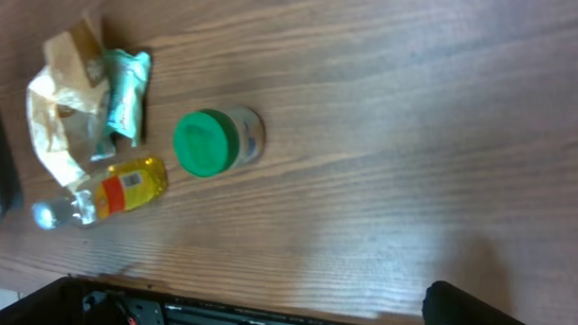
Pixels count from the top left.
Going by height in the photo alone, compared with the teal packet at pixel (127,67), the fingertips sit lower.
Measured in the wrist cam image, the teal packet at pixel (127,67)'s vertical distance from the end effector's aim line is 1.3 cm up.
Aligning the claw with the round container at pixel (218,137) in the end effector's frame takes 4.2 cm to the left and 3.3 cm down.
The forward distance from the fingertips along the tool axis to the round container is 23.5 cm.
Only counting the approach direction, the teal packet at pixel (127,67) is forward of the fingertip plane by 37.0 cm.
